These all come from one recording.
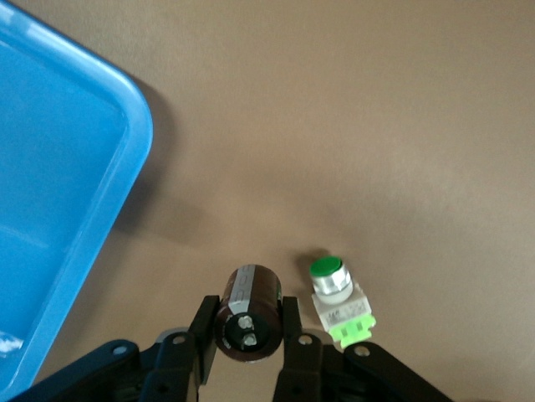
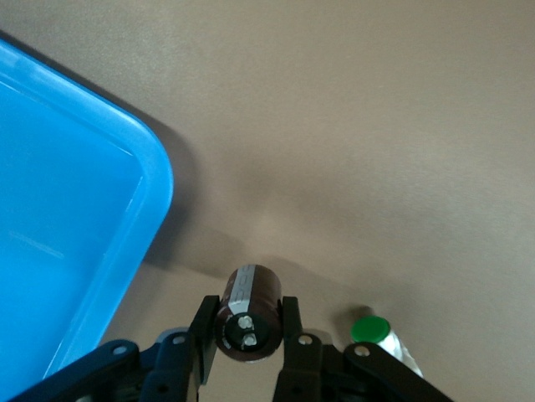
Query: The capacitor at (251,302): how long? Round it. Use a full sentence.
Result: The estimate for the length of the capacitor at (251,302) is 5 cm.
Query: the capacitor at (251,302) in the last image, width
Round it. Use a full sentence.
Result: The estimated width of the capacitor at (251,302) in the last image is 3 cm.
